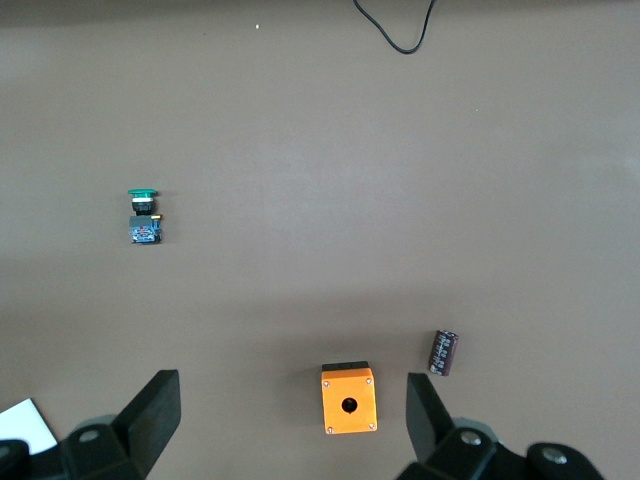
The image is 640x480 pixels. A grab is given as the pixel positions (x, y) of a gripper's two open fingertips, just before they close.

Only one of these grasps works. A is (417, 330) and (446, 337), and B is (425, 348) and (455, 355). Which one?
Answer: B

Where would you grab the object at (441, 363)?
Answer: [[420, 352], [459, 356]]

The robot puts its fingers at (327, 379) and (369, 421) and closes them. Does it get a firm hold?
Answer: No

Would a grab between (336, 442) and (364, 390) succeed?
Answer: No

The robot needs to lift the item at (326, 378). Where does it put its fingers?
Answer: [[317, 397], [378, 392]]

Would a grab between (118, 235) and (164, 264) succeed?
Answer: No

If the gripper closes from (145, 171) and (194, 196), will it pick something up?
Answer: No

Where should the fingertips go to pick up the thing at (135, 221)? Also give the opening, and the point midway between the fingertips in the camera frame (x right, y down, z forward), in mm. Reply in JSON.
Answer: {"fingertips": [[124, 215], [174, 220]], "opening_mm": 75, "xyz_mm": [-260, -36, 580]}

